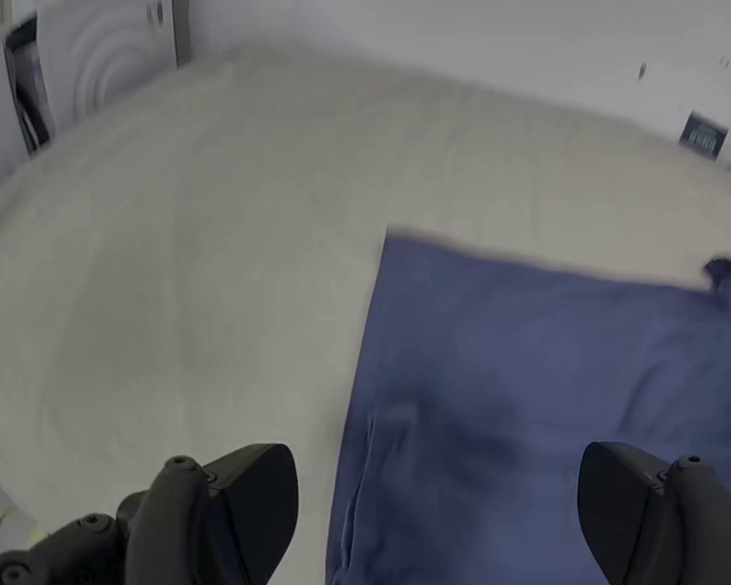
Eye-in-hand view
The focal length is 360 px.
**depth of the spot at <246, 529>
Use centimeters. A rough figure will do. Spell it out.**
eight centimetres

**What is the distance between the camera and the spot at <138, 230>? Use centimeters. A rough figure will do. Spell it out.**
thirty-nine centimetres

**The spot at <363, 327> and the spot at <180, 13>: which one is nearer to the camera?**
the spot at <363, 327>

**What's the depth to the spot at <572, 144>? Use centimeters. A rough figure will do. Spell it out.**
sixty centimetres

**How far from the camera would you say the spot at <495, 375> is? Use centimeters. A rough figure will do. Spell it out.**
twenty-seven centimetres

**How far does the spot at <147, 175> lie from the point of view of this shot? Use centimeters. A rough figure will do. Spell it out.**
forty-seven centimetres

